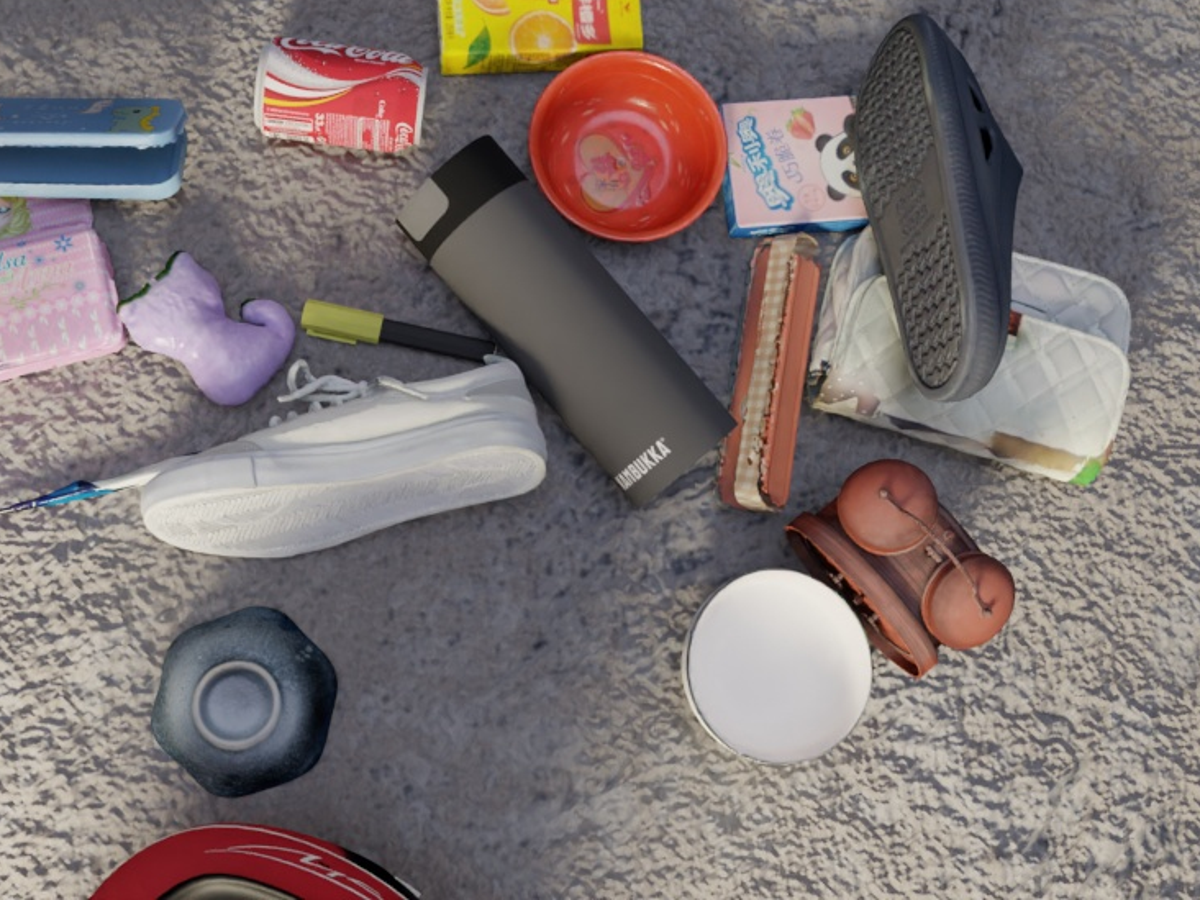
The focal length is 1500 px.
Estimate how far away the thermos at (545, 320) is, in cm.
93.8
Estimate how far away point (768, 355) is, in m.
0.947
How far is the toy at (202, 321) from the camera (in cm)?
93.6
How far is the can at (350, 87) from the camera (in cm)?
96.5
